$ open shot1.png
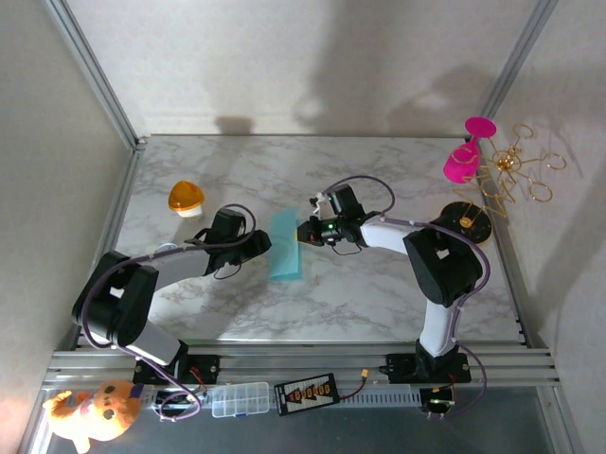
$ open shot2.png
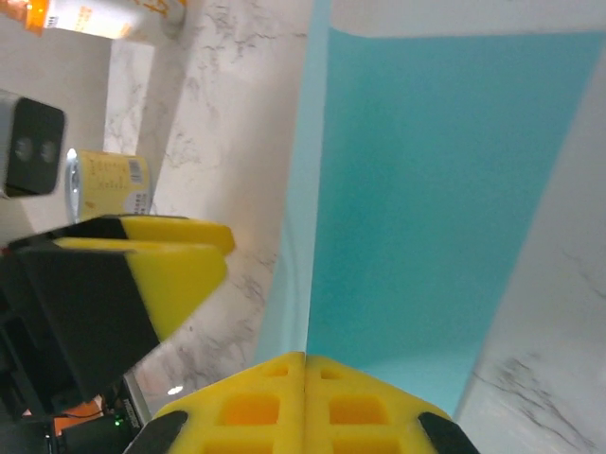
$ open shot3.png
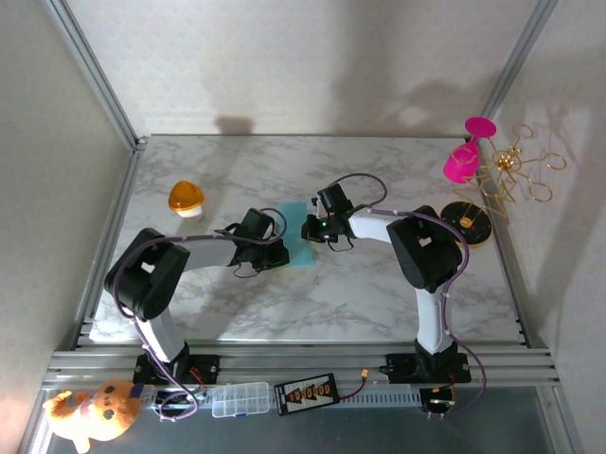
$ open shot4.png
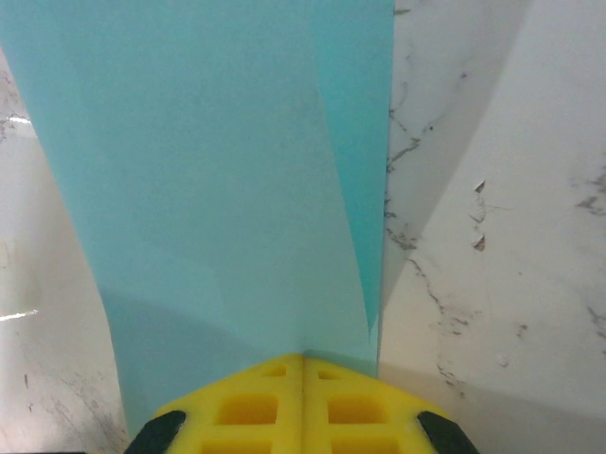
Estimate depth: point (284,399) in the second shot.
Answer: 2.7 in
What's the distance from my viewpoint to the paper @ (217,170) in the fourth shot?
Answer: 3.3 in
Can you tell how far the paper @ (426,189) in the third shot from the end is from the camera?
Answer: 5.3 in
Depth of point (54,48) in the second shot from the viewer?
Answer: 19.0 in
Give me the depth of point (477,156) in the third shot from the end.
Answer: 4.7 in
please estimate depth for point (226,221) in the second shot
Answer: 9.7 in
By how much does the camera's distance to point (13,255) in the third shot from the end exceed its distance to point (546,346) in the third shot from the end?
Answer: 0.8 in
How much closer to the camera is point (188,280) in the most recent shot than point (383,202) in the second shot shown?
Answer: 2.1 in
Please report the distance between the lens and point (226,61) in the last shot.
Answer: 3.1 in
